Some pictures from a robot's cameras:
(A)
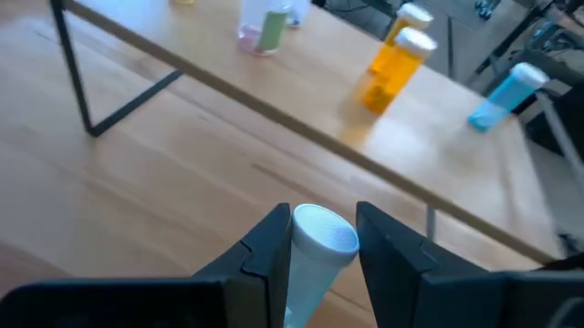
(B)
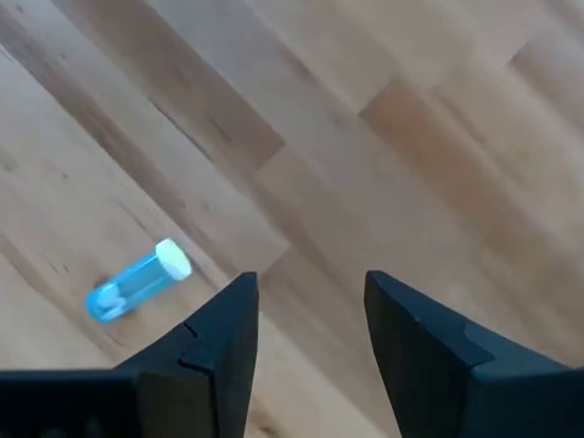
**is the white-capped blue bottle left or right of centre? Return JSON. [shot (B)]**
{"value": "left"}

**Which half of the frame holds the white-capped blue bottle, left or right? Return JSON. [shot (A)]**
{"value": "right"}

